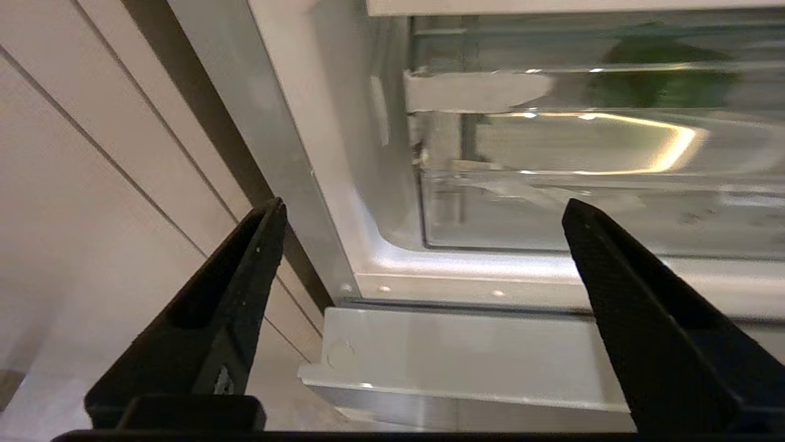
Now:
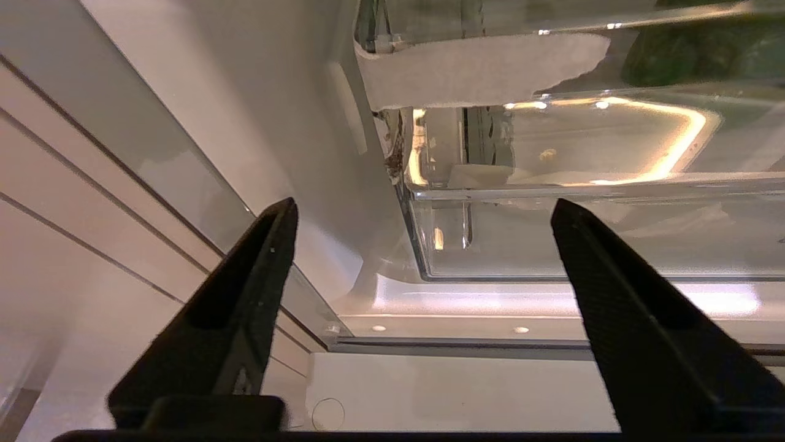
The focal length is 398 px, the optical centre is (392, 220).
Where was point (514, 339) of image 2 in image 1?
[497, 304]
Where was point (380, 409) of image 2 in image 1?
[384, 353]
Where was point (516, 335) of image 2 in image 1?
[497, 299]
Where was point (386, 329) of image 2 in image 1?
[390, 290]
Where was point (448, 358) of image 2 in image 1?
[440, 316]
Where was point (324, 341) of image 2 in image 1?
[337, 301]
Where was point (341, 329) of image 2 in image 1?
[353, 289]
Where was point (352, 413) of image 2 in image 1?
[361, 355]
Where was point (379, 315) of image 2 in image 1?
[388, 275]
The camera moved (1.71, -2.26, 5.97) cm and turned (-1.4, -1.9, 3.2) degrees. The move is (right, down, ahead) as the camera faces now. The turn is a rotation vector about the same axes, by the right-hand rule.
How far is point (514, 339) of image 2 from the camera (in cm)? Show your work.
Match in image 1: (497, 304)
Lens distortion: small
Corrected for the turn = (497, 304) rotated by (1.4, 1.9, -3.2) degrees = (515, 288)
Disparity in y = 288 - 339 = -51 px
Pixels from centre = 288 - 220 = 68 px
Depth = (focal length * move down - pixels from centre * move ahead) / disparity = (398 * (-2.26) - 68 * 5.97) / (-51) = (-899.48 - 405.96) / (-51) = -1305.44 / (-51) = 25.6 cm
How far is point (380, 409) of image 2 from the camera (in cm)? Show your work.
Match in image 1: (384, 353)
Lens distortion: small
Corrected for the turn = (384, 353) rotated by (1.4, 1.9, -3.2) degrees = (404, 342)
Disparity in y = 342 - 409 = -67 px
Pixels from centre = 342 - 220 = 122 px
Depth = (focal length * move down - pixels from centre * move ahead) / disparity = (398 * (-2.26) - 122 * 5.97) / (-67) = (-899.48 - 728.34) / (-67) = -1627.82 / (-67) = 24.3 cm
